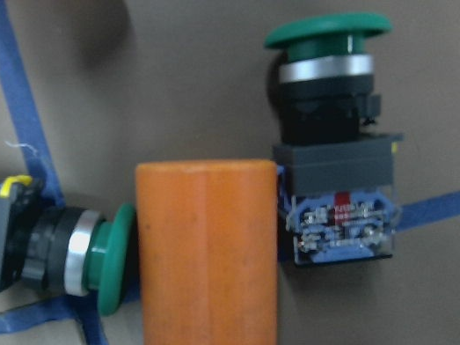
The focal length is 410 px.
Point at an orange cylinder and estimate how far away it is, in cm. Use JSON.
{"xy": [207, 213], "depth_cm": 11.6}
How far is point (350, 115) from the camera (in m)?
0.130
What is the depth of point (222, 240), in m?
0.118
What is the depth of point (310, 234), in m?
0.133
